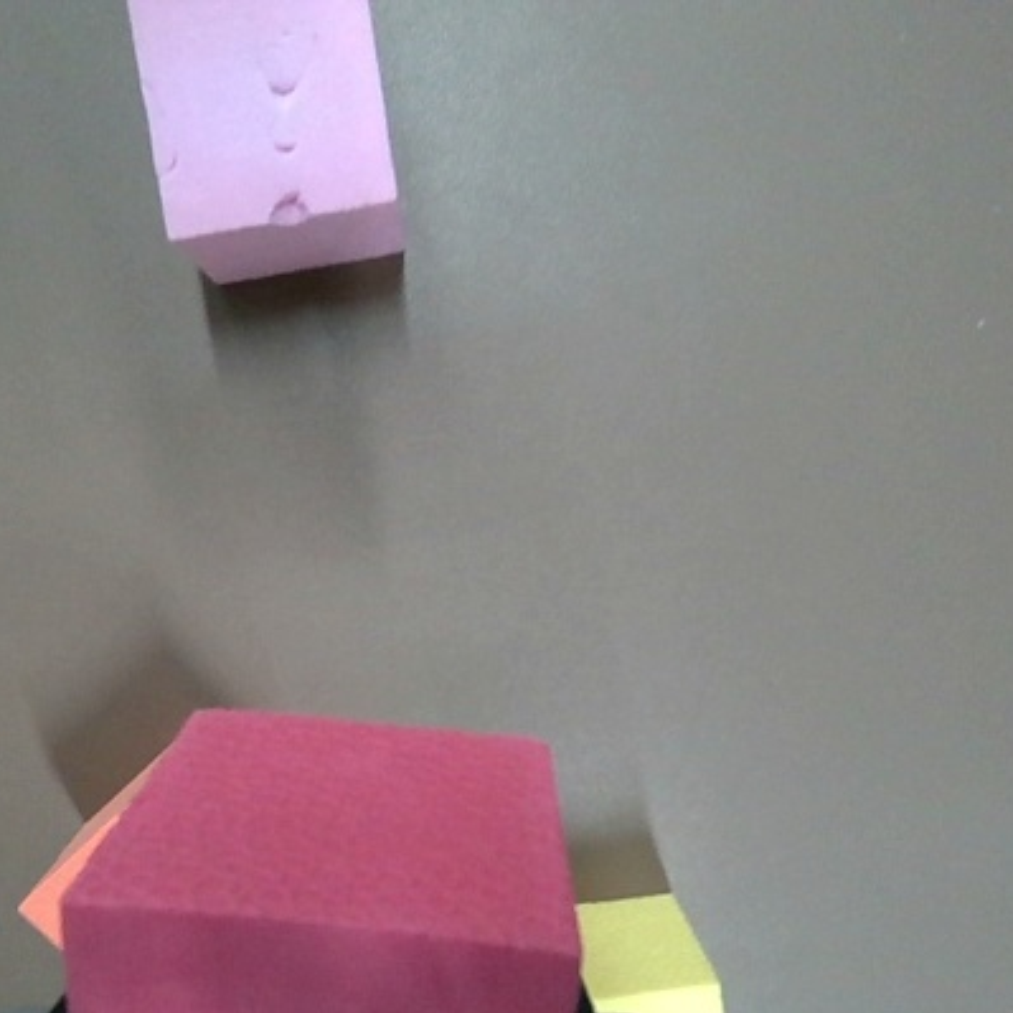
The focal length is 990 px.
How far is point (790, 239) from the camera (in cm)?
30.3
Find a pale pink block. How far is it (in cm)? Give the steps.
Location: (262, 95)
Edges: (153, 145), (381, 109)
Apparent size = √((381 − 153)² + (145 − 109)²) = 231 px
True size ≈ 5.8 cm
Distance = focal length × true size ÷ apparent size = 990 × 5.8 ÷ 231 = 24.9 cm
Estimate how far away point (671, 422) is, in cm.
31.3
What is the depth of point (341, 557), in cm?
32.2
